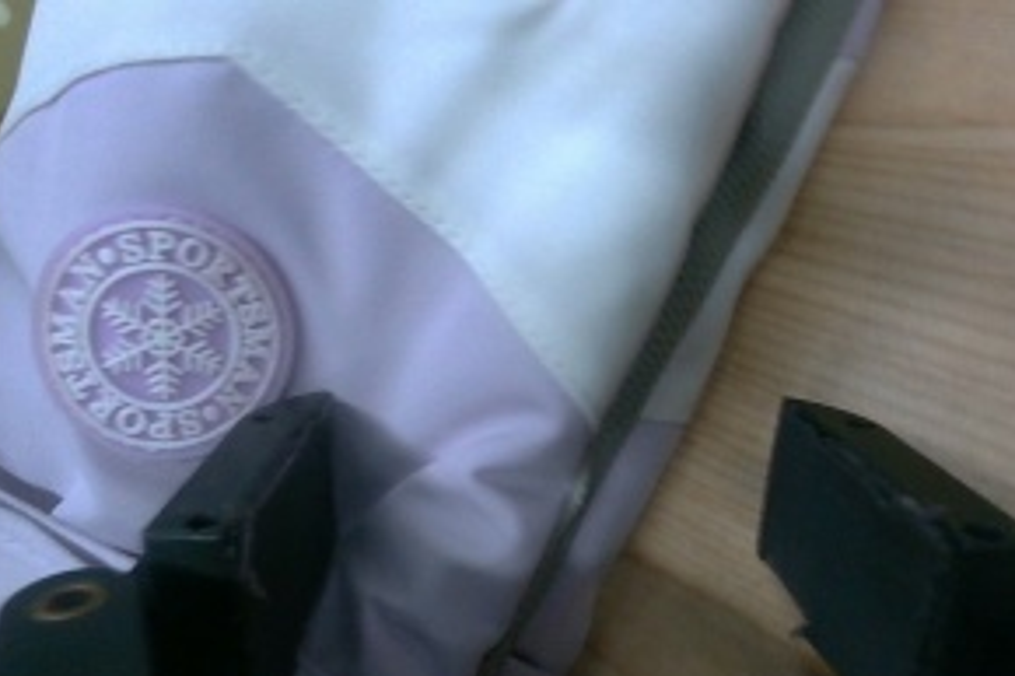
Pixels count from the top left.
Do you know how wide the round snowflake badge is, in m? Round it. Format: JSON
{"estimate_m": 0.03}
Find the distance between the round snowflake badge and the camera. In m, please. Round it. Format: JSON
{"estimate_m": 0.09}
